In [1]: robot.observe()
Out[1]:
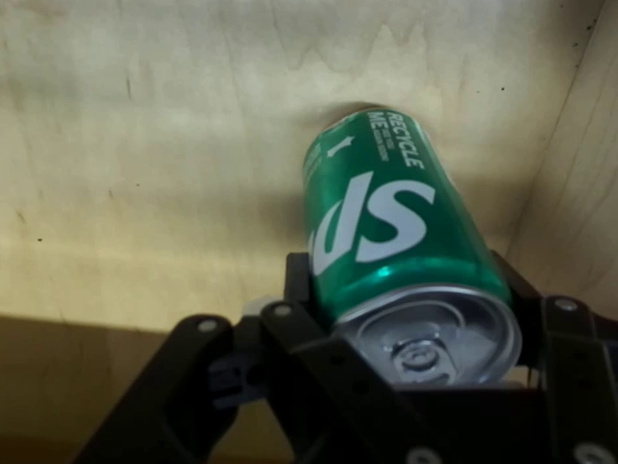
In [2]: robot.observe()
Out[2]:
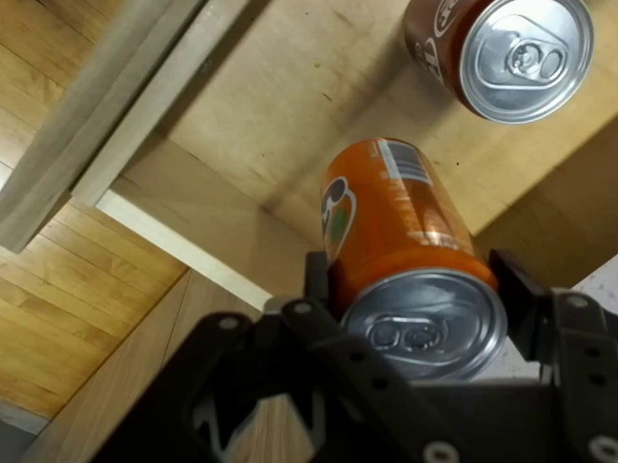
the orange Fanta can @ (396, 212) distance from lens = 15.8 centimetres.
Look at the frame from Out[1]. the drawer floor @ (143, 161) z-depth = 21.6 centimetres.
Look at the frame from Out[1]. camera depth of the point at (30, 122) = 20.8 centimetres.
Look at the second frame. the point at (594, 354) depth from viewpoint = 9.1 centimetres.
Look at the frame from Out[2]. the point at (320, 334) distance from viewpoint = 10.7 centimetres.
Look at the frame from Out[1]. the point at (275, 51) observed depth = 19.1 centimetres.
